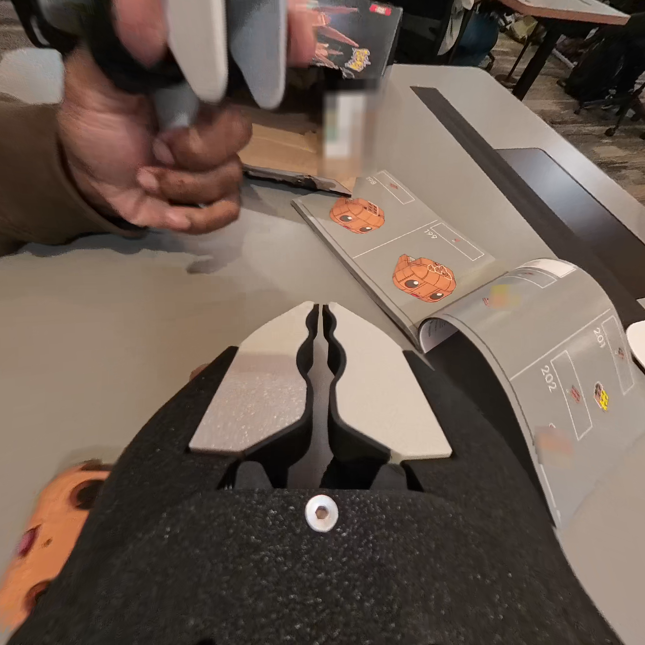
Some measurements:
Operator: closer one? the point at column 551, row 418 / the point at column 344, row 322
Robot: The point at column 344, row 322
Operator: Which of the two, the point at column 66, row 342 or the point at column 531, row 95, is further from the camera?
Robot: The point at column 531, row 95
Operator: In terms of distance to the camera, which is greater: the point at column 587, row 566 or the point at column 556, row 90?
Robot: The point at column 556, row 90
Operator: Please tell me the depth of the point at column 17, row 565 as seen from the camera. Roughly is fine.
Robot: 0.11 m
